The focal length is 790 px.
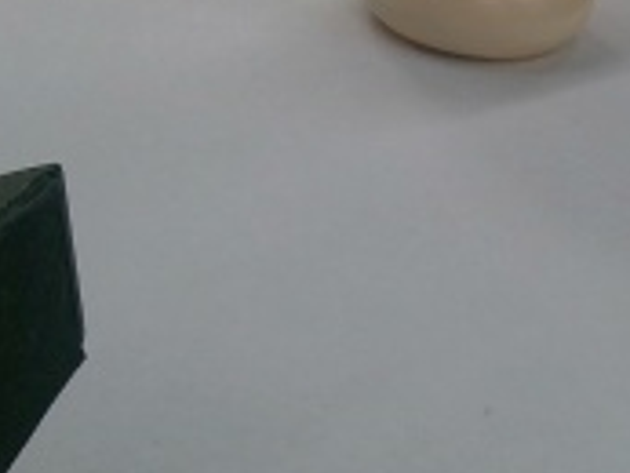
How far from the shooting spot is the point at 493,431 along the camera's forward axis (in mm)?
178

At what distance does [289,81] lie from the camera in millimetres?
299

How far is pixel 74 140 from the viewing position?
0.861 feet

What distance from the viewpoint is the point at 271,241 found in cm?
22.6

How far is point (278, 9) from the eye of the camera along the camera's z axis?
350 mm

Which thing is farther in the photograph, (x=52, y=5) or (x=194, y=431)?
(x=52, y=5)

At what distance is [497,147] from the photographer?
269 millimetres

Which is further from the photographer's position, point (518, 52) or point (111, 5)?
point (111, 5)

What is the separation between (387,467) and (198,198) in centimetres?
10.5

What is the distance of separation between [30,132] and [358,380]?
14.4 centimetres

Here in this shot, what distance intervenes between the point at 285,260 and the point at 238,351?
0.04 metres

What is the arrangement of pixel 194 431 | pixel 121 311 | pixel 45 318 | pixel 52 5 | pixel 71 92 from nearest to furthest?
pixel 45 318
pixel 194 431
pixel 121 311
pixel 71 92
pixel 52 5

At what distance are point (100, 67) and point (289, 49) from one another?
7.4 cm

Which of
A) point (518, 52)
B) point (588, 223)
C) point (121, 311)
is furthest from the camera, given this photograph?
point (518, 52)

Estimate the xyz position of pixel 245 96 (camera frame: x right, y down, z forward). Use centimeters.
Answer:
(-2.5, -5.1, 28.8)

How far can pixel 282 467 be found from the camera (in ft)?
0.56

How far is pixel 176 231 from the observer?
22.8 centimetres

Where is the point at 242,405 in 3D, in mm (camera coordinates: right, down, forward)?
(-16, 38, 182)

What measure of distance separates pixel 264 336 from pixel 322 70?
0.14 m

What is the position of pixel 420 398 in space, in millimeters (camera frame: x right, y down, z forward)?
(25, 37, 185)

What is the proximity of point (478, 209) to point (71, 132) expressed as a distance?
13.5 centimetres

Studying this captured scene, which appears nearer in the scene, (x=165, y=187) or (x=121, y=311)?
(x=121, y=311)

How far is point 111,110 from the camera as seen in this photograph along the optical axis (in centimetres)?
27.7
